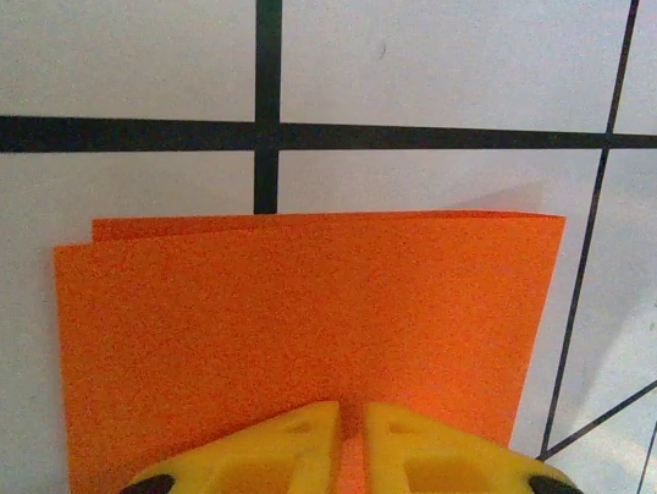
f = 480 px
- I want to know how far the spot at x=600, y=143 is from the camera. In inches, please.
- 4.9 inches.
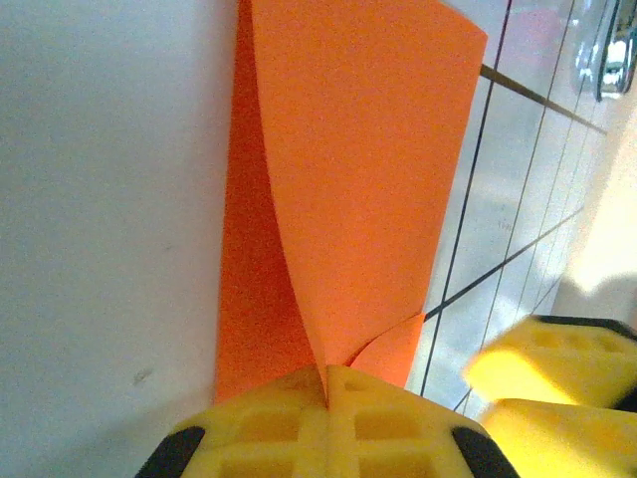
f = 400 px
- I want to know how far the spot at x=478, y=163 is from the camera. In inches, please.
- 6.6 inches.
